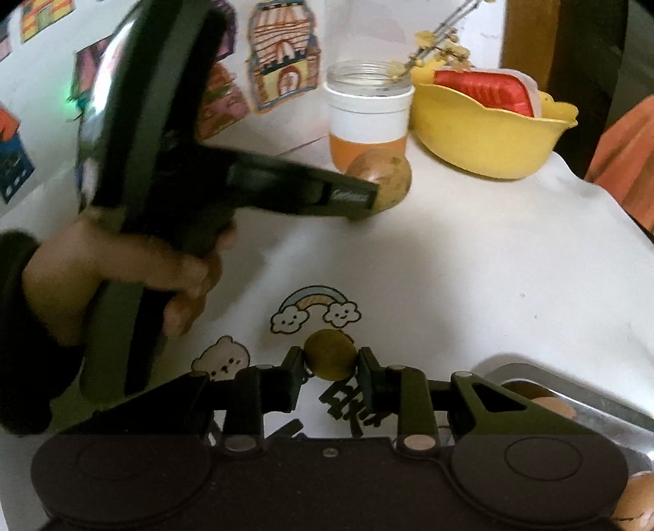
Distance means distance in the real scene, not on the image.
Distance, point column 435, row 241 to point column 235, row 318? 0.164 meters.
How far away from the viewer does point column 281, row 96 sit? 0.229 meters.
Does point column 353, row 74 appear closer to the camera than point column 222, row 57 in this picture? No.
